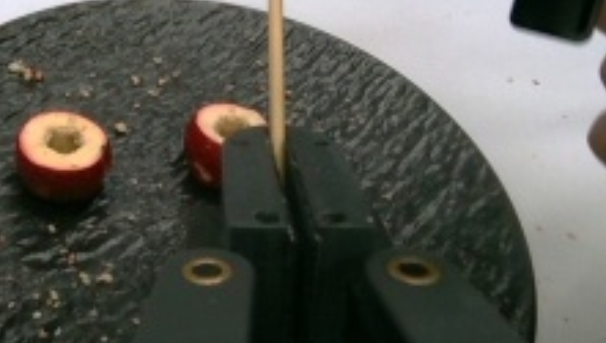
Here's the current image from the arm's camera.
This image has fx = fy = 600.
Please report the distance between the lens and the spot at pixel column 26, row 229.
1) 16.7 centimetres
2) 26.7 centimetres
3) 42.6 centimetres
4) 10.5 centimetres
1

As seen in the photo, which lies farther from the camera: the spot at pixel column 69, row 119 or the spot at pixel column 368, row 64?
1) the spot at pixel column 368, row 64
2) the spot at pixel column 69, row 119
1

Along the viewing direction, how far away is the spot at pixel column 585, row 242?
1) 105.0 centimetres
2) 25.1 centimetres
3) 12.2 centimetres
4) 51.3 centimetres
2

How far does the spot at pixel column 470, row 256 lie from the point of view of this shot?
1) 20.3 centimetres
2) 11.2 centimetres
1

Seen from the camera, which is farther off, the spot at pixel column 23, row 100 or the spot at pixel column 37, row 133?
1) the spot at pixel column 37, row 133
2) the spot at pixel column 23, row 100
2

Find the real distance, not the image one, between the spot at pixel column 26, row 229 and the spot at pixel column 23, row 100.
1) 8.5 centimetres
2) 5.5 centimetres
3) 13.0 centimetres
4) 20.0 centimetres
2

